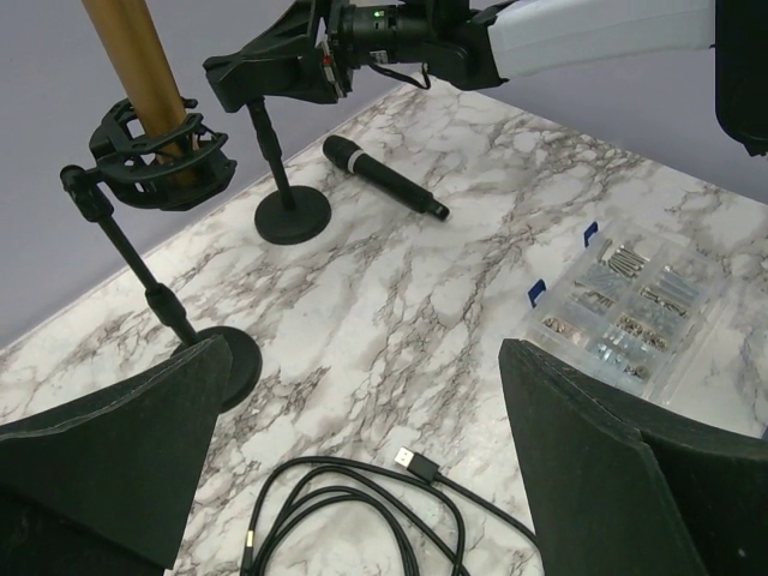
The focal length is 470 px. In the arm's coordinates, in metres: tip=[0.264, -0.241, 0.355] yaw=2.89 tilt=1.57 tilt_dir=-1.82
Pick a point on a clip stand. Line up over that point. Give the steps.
Clip stand: at (81, 183)
Spot straight below the gripper: (410, 558)
Error right in the image ≈ -0.208 m
Error up in the image ≈ 0.179 m
Image right, in the arm's axes = (cos(yaw), sin(yaw)) = (cos(2.89), sin(2.89)) = (-0.969, 0.249)
Image up, in the arm's axes = (-sin(yaw), cos(yaw)) = (-0.249, -0.969)
Move = error right * image right + error up * image up = -0.208 * (-0.969, 0.249) + 0.179 * (-0.249, -0.969) = (0.157, -0.225) m
Target = tip + move = (0.264, -0.241) + (0.157, -0.225) = (0.421, -0.466) m
Distance to move = sqrt(0.157^2 + (-0.225)^2) = 0.274 m
Lined up to begin with (within 0.02 m)? 0.274 >= 0.02, so no
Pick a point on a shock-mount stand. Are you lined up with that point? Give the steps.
Shock-mount stand: at (142, 185)
Spot straight below the gripper: (410, 558)
Error right in the image ≈ -0.168 m
Error up in the image ≈ 0.181 m
Image right, in the arm's axes = (cos(yaw), sin(yaw)) = (cos(2.89), sin(2.89)) = (-0.969, 0.249)
Image up, in the arm's axes = (-sin(yaw), cos(yaw)) = (-0.249, -0.969)
Move = error right * image right + error up * image up = -0.168 * (-0.969, 0.249) + 0.181 * (-0.249, -0.969) = (0.118, -0.217) m
Target = tip + move = (0.264, -0.241) + (0.118, -0.217) = (0.382, -0.458) m
Distance to move = sqrt(0.118^2 + (-0.217)^2) = 0.247 m
Lined up (within 0.02 m)? 0.247 >= 0.02, so no
